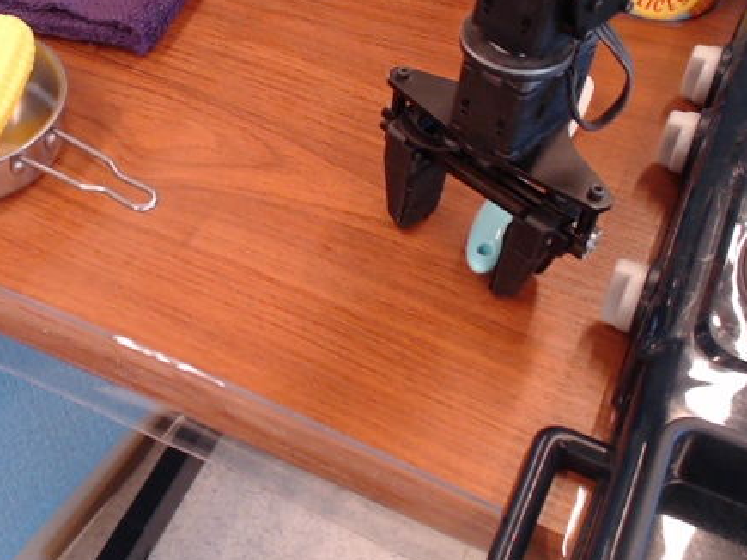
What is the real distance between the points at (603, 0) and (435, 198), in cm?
14.0
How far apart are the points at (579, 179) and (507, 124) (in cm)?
3.5
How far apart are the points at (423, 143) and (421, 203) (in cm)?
4.1
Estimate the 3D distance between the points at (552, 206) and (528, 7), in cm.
8.2
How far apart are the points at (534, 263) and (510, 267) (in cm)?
1.3
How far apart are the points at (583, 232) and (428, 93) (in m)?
0.080
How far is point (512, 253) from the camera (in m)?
0.399
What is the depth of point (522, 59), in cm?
35.4
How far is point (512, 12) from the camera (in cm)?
34.8
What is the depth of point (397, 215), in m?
0.446
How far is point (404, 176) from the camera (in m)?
0.427
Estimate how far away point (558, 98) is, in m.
0.385
